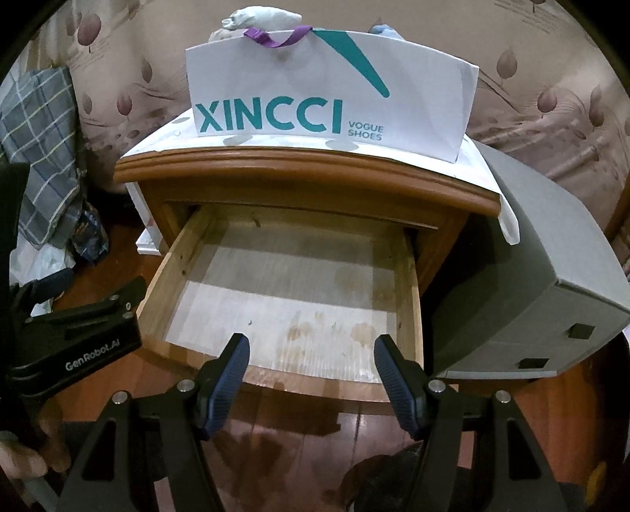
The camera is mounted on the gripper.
Question: Of pixel column 299, row 444 and pixel column 412, row 291, which lies nearer to the camera?
Answer: pixel column 412, row 291

Question: If you measured from the camera, how much farther would pixel column 304, row 279 be than pixel column 259, row 140? In inches, please.
Answer: 6.8 in

Question: Estimate how far from the lens pixel column 319, row 310 is. In inches, please.
Answer: 13.7 in

Question: camera to pixel column 390, row 130 distance pls
In inches, please.
Answer: 7.6 in

Question: Pixel column 488, row 213 — depth? In inches, please.
Answer: 7.5 in

